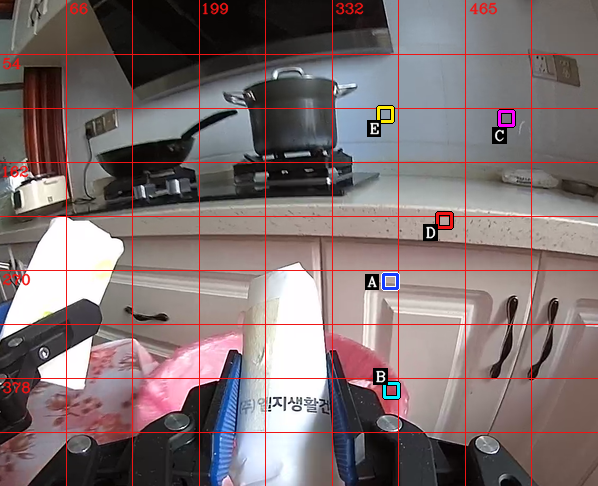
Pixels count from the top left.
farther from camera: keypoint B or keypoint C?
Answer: keypoint C
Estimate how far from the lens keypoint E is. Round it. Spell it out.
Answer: eighty-eight centimetres
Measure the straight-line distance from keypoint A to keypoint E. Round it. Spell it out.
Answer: sixty-five centimetres
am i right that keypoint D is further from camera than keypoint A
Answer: nope
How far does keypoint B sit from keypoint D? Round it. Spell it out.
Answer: twenty centimetres
